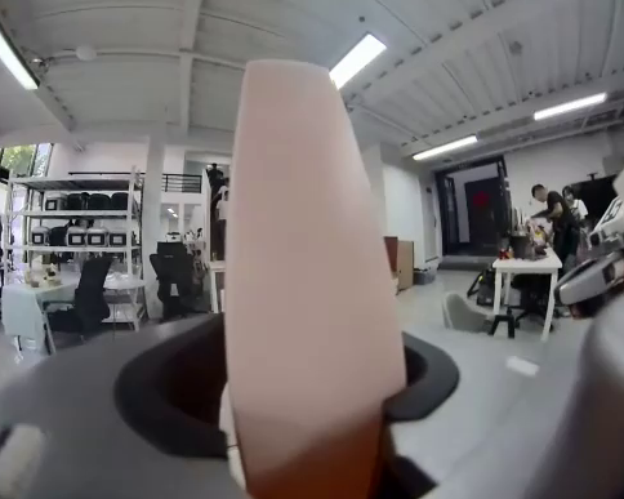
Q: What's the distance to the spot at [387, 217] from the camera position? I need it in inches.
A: 138.7 inches
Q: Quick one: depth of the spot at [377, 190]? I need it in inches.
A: 141.0 inches
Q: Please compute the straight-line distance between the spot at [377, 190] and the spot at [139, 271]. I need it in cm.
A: 415.5 centimetres
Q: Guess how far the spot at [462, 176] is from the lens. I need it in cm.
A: 507.9 centimetres
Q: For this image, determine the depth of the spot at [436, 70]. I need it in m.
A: 1.484 metres
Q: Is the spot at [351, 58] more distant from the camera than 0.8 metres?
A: yes
